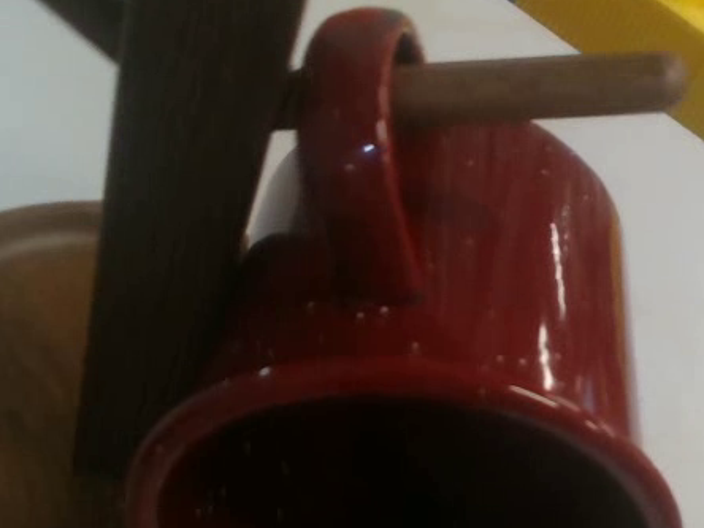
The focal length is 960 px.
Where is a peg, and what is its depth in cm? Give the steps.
Position in the image: (535, 88)
Edges: (391, 98), (686, 79)
Size in pixels = √((686 − 391)² + (98 − 79)²) = 296 px
Actual size ≈ 4.5 cm
Distance from the camera = focal length × actual size / size in pixels = 960 × 4.5 / 296 = 14.6 cm
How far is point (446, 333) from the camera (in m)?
0.155
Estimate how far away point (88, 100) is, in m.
0.321
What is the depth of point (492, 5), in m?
0.448
